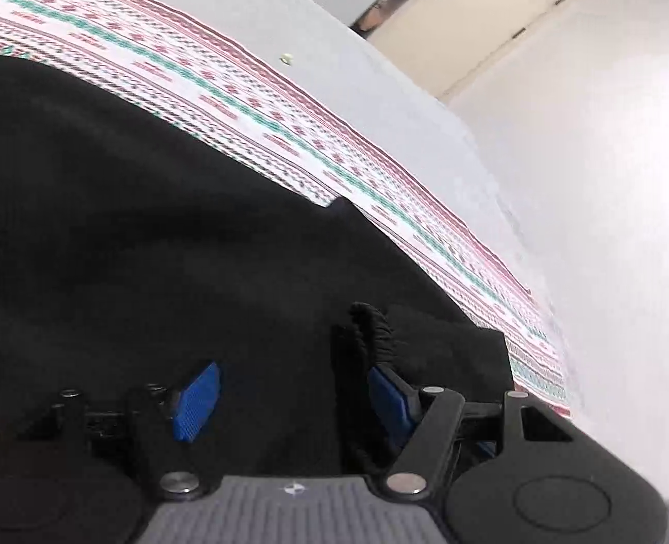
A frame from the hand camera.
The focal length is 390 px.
Is the white wall located at x=615, y=188 farther from the camera than the grey bed located at x=306, y=33?
A: Yes
B: No
Answer:
A
Estimate how far from the lens the surface at x=285, y=27 is.
A: 638 millimetres
B: 317 millimetres
Answer:
A
Could you estimate how far the surface at x=493, y=233 is from the camera?
A: 852 millimetres
B: 573 millimetres
Answer:
A
Check which of the surface at x=492, y=59 and the surface at x=267, y=48 is farther from the camera.
A: the surface at x=267, y=48
B: the surface at x=492, y=59
Answer:
B
Length of the straight line joining the grey bed located at x=306, y=33 and the white wall located at x=615, y=188?
A: 1549 millimetres
B: 336 millimetres
C: 156 millimetres
D: 721 millimetres
Answer:
A
How much distance separates the camera from the surface at x=421, y=208?
A: 568 millimetres
B: 847 millimetres
C: 1262 millimetres
D: 381 millimetres
Answer:
A
